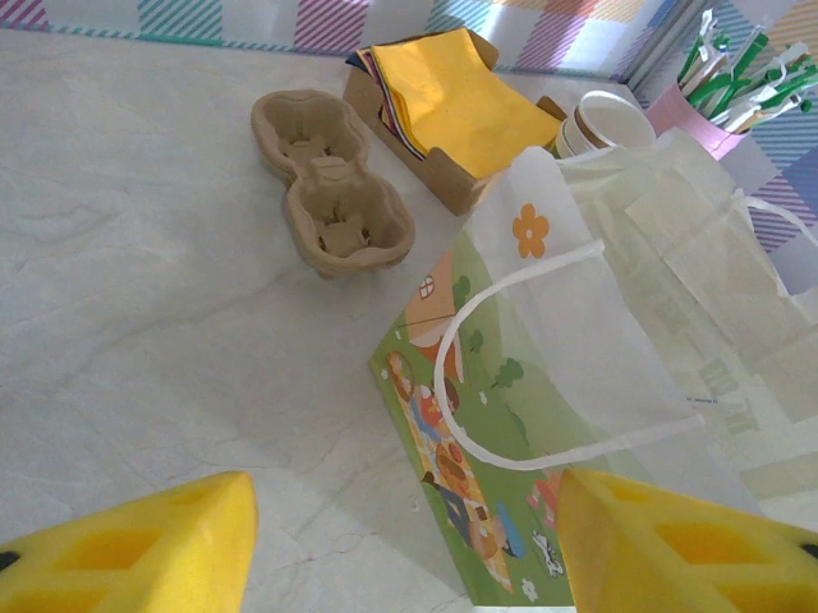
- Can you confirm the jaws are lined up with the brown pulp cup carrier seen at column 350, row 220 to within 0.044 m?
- no
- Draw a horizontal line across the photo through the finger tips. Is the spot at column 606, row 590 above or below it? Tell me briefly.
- In the photo, the spot at column 606, row 590 is below the finger tips.
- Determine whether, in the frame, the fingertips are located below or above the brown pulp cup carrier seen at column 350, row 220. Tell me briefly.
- The fingertips appear below the brown pulp cup carrier seen at column 350, row 220 in the frame.
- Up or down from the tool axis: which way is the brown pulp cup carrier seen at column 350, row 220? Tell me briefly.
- It's down.
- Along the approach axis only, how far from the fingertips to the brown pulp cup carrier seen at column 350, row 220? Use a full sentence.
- To be level with the brown pulp cup carrier seen at column 350, row 220, the gripper must still advance 0.413 m.
